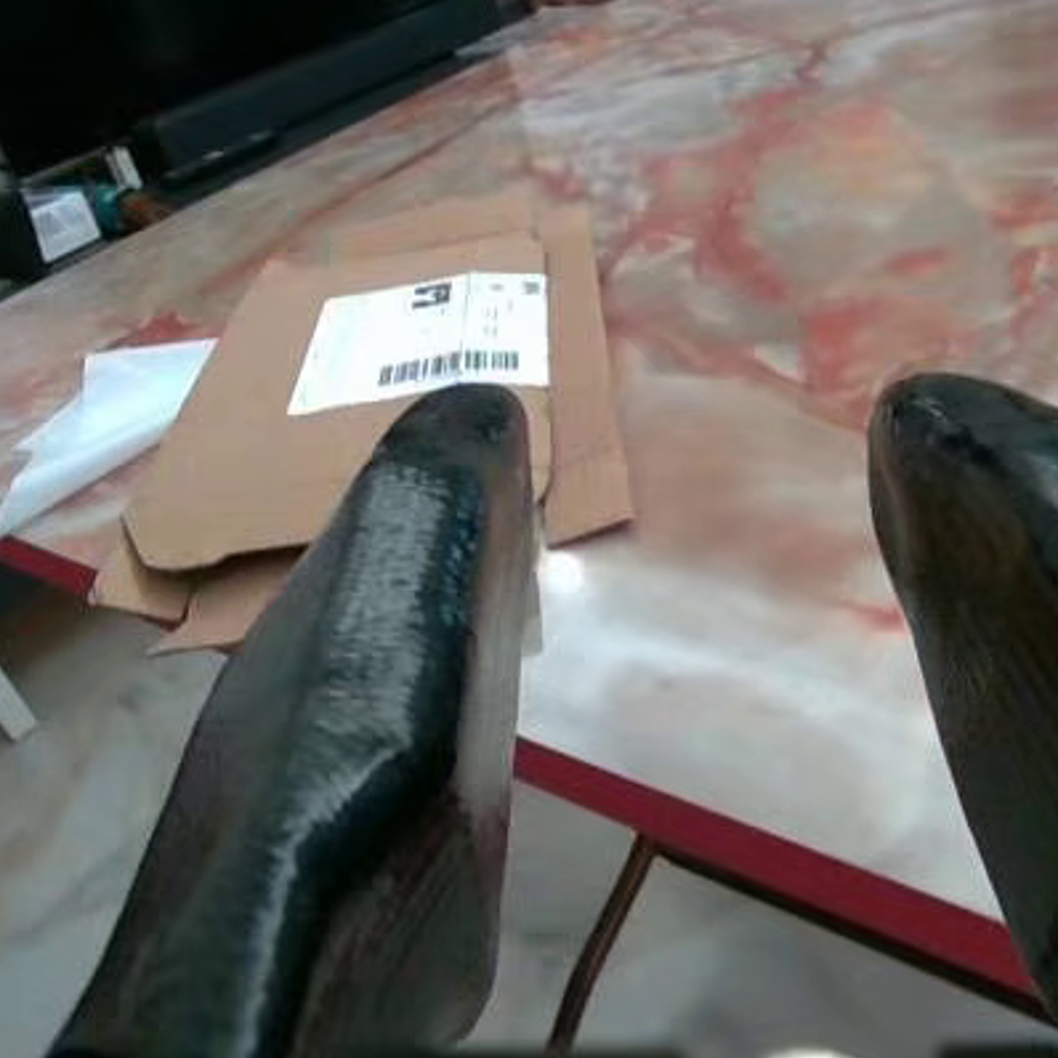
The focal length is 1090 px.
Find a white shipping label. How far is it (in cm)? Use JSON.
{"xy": [469, 328], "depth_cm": 41.4}
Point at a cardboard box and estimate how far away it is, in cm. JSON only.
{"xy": [245, 482], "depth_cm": 35.5}
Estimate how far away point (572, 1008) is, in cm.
84.8
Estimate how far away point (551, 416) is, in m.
0.363
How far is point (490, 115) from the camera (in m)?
0.763
